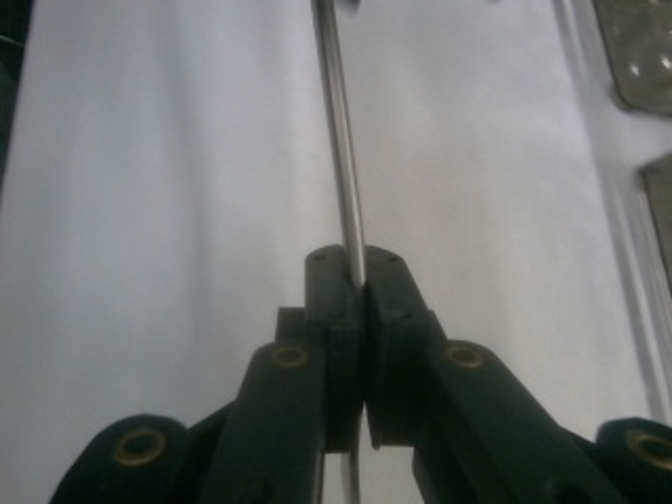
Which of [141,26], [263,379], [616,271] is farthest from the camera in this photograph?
[616,271]

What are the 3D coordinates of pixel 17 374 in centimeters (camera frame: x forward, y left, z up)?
(10.7, 7.8, -3.0)

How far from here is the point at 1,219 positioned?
0.115m

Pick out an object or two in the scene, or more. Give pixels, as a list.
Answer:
- metal rod [341,166]

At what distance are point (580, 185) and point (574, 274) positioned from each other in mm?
42

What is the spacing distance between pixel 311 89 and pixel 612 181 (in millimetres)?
144

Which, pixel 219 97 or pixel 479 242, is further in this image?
pixel 479 242

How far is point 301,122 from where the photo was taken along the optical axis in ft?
0.517

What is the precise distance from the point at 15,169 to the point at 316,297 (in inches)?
3.84

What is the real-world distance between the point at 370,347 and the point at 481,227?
11.2cm

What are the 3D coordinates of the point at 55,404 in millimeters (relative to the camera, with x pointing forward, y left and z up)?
(109, 70, -38)

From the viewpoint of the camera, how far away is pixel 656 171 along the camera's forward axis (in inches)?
8.27

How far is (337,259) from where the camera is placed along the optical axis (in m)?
0.094

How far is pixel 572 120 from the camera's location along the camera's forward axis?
0.698 ft

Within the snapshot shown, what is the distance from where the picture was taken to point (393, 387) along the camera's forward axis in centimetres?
7.5

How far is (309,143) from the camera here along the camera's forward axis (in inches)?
6.17

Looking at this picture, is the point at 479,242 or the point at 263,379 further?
the point at 479,242

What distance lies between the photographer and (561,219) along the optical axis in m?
0.193
